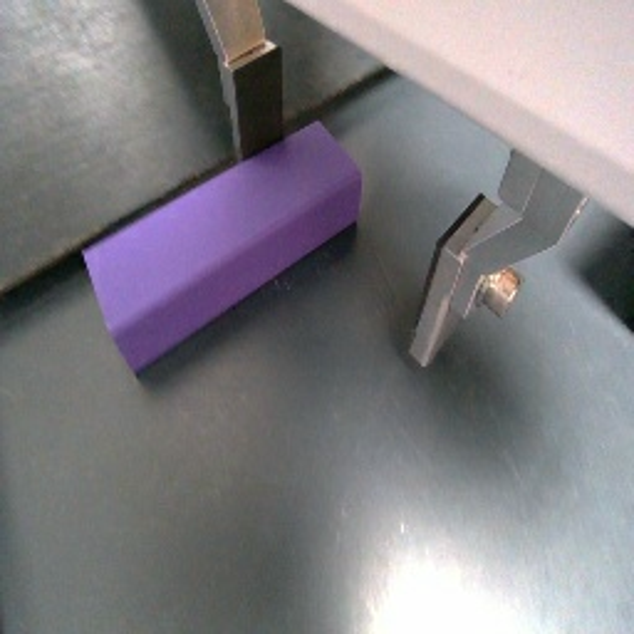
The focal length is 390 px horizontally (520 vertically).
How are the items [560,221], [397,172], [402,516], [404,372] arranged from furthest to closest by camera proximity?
[397,172] → [404,372] → [402,516] → [560,221]

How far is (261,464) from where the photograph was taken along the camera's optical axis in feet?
0.397

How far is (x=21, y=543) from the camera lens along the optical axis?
11.1 centimetres

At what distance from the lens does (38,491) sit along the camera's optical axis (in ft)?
0.384

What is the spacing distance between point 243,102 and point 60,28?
6.9 cm

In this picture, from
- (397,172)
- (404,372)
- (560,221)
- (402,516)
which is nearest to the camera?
(560,221)

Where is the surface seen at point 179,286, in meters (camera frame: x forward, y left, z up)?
(0.128, 0.043, 0.008)

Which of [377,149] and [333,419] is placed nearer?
[333,419]

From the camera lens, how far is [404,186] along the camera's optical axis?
0.580 feet

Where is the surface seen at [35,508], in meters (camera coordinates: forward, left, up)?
(0.115, 0.082, -0.043)

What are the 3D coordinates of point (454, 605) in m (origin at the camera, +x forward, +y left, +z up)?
(0.104, -0.039, -0.058)

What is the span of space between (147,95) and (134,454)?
10.6cm

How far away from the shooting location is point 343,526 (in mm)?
113

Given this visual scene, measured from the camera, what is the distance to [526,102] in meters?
0.057

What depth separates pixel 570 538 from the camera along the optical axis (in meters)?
0.111

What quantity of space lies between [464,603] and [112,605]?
0.313 ft

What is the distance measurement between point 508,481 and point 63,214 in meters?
0.171

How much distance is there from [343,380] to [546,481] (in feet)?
0.219

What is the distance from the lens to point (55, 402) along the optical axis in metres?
0.130

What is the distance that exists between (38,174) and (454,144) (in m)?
0.180

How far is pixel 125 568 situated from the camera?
0.108m

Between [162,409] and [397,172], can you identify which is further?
[397,172]
